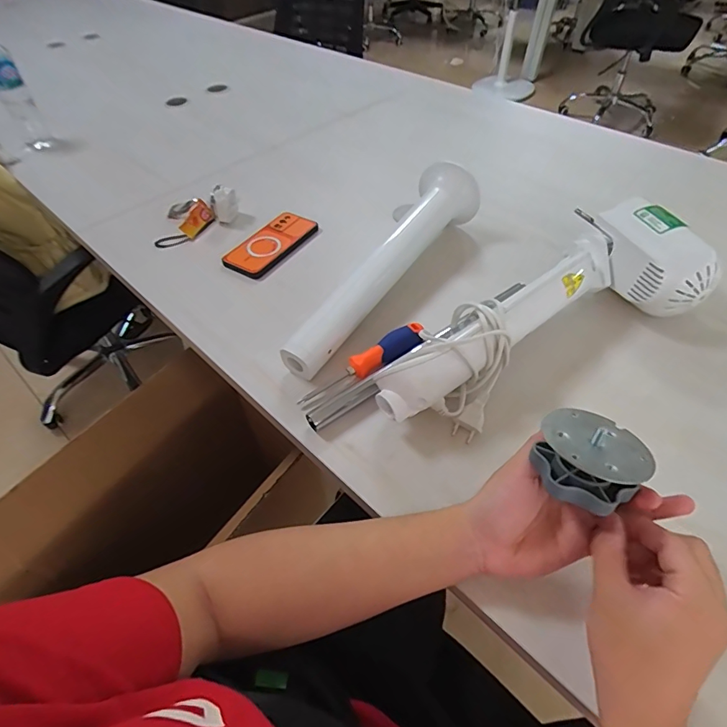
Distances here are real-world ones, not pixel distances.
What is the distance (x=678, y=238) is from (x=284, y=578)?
0.587 m

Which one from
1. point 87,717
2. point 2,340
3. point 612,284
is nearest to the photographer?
point 87,717

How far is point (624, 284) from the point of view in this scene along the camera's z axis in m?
0.593

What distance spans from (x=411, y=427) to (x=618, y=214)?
0.400 m

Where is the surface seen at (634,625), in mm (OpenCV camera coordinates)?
(185, 179, 309)

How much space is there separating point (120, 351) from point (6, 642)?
1384mm

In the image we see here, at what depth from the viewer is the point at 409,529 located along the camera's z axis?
391mm

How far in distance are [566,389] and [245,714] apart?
45.9 centimetres

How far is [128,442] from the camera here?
79.3 cm

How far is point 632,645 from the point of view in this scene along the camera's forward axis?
30.6 centimetres

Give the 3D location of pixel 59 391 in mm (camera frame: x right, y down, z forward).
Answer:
(-980, 91, 1466)

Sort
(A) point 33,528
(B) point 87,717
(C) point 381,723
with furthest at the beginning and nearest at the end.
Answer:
(A) point 33,528 → (C) point 381,723 → (B) point 87,717

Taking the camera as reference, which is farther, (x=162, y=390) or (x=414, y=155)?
(x=414, y=155)

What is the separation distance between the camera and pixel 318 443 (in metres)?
0.508

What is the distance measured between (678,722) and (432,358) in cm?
31.8

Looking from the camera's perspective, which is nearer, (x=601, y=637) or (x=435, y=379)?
(x=601, y=637)

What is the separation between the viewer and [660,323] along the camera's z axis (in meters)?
0.607

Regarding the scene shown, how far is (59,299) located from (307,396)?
2.731 feet

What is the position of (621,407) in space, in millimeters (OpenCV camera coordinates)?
(308, 53, 541)

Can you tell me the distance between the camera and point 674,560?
313 mm

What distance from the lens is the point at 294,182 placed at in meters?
1.218

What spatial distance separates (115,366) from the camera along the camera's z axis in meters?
1.496

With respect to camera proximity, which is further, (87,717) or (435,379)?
(435,379)
